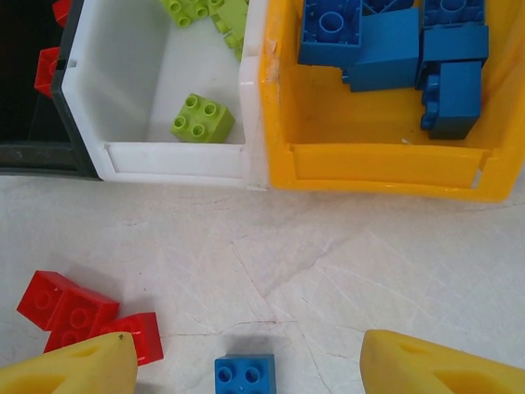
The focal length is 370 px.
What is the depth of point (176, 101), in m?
0.281
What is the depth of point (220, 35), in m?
0.282
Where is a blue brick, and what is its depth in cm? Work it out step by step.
Pixel: (331, 20)
Endpoints: (302, 28), (359, 32)
Span in the image = √((359 - 302)² + (32 - 28)²) = 57 px
True span ≈ 3.1 cm
Distance from the camera = focal length · true span / span in the image = 370 · 3.1 / 57 = 20.1 cm
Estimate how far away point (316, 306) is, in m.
0.220
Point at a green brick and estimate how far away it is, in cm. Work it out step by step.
Pixel: (203, 122)
Endpoints: (180, 112), (226, 135)
Span in the image = √((226 - 180)² + (135 - 112)²) = 51 px
True span ≈ 3.6 cm
Distance from the camera = focal length · true span / span in the image = 370 · 3.6 / 51 = 26.1 cm
